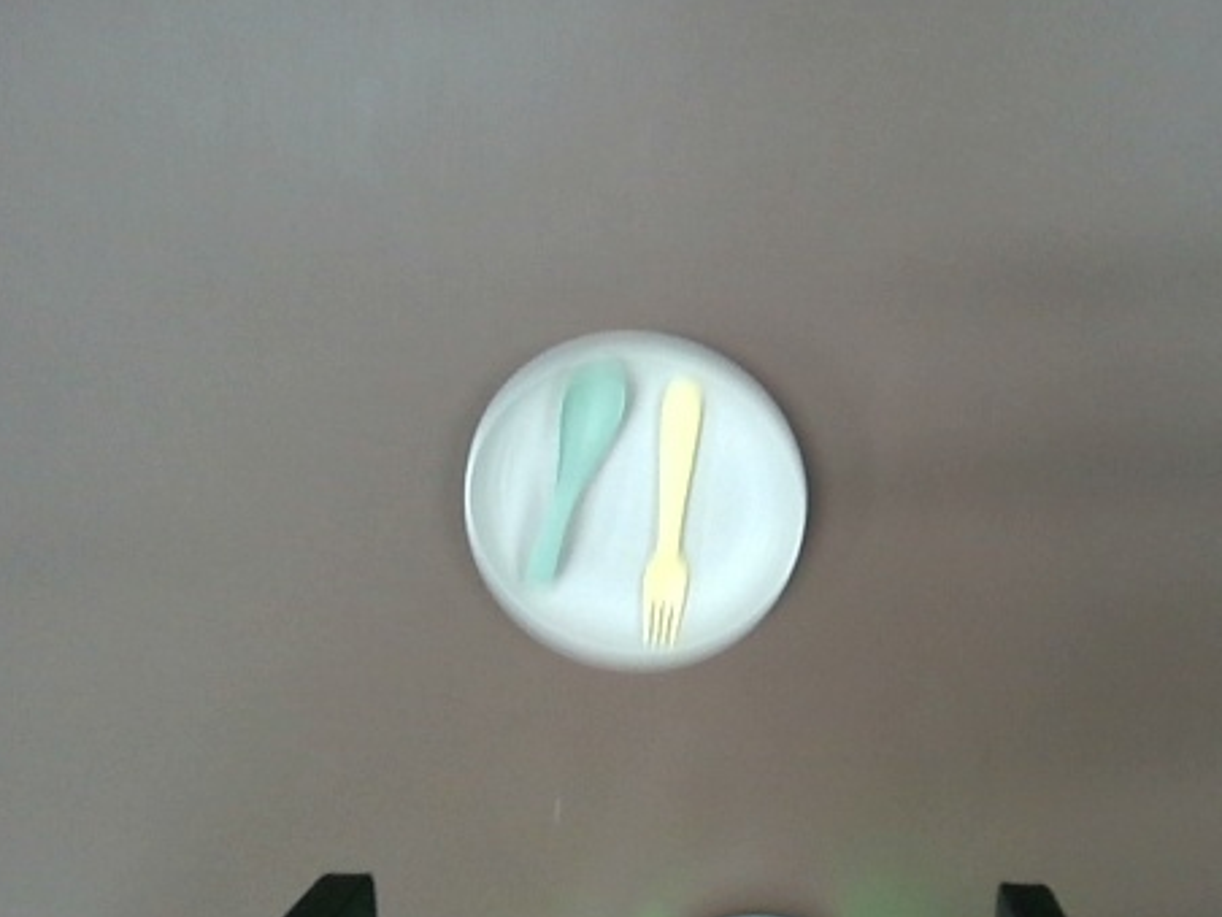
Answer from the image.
camera depth of the spoon at (593, 412): 0.601 m
true width of the plate at (750, 474): 0.202 m
depth to the plate at (750, 474): 0.626 m
